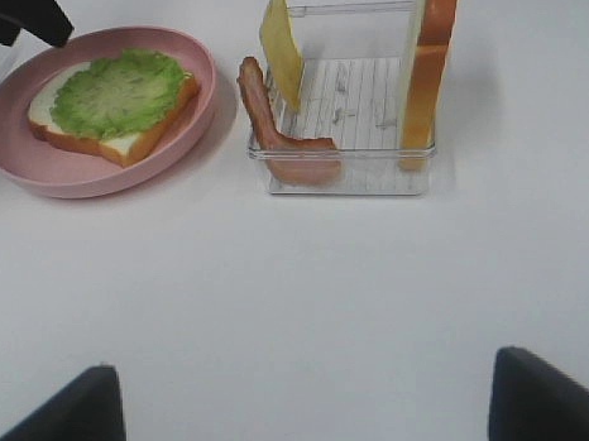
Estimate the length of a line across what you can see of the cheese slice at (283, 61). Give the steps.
Real span ~ 9.0 cm
Endpoints: (270, 0), (295, 111)
Span in the image = sqrt((295 - 270)**2 + (111 - 0)**2) = 114 px
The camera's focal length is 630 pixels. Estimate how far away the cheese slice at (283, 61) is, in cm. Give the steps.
Depth = focal length * real span / span in the image = 630 * 9.0 / 114 = 49.7 cm
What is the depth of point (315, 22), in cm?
56.9
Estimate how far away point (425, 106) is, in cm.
40.7
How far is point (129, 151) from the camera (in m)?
0.504
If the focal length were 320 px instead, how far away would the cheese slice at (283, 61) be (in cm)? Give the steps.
Depth = focal length * real span / span in the image = 320 * 9.0 / 114 = 25.3 cm
